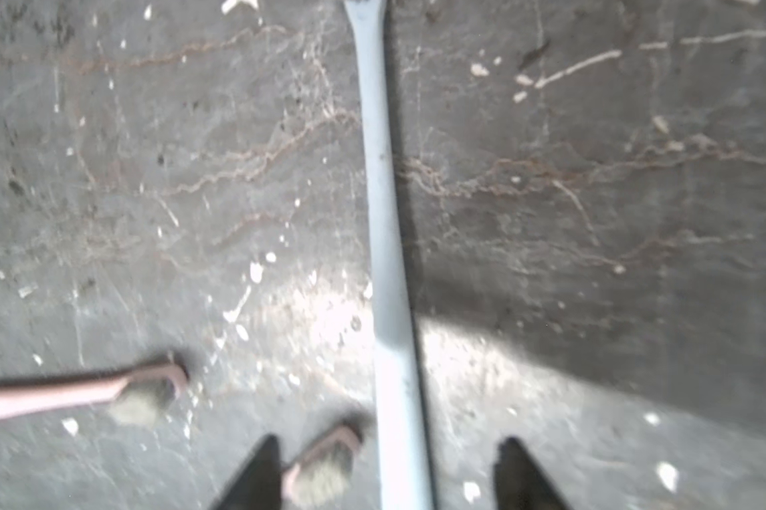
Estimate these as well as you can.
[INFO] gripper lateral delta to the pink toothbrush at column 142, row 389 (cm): left by 8
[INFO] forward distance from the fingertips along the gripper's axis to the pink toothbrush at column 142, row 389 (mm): 38
